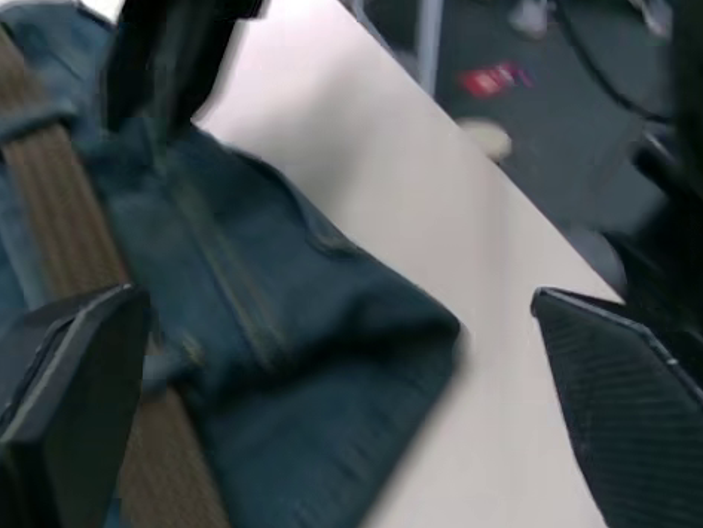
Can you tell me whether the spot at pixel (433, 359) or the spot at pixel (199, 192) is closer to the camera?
the spot at pixel (433, 359)
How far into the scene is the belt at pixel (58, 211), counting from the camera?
about 23.9 cm
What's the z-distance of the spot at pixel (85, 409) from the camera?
about 6.7 cm
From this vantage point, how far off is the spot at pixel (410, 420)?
about 20.0 cm
